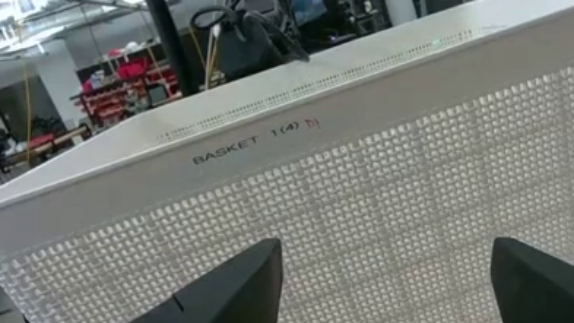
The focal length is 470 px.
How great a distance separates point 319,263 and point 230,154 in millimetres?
53

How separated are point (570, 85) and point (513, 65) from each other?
0.081 ft

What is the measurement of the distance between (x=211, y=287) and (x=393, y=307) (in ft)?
0.41

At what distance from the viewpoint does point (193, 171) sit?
159 millimetres

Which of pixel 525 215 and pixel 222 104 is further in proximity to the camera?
pixel 222 104

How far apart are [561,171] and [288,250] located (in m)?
0.11

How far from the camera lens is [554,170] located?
168mm

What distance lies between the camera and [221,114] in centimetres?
44.6

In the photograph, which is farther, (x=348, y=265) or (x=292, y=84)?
(x=292, y=84)

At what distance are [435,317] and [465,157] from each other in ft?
0.23

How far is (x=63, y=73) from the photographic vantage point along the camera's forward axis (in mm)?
4947

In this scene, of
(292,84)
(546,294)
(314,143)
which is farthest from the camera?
(292,84)

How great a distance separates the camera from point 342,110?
156 millimetres

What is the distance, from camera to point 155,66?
505.8 cm

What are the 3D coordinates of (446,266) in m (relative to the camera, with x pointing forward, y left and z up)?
(0.180, -0.063, -0.042)

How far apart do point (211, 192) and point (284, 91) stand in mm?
280

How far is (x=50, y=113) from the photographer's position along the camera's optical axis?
4955 mm

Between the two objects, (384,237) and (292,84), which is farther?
(292,84)

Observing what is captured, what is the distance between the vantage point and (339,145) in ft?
0.53

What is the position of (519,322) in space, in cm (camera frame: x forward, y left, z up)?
(8.6, -4.5, -3.1)

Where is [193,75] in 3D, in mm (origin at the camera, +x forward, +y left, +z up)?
(1274, 238, 224)

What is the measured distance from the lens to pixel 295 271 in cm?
17.6

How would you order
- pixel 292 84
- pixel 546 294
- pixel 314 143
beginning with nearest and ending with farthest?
pixel 546 294, pixel 314 143, pixel 292 84
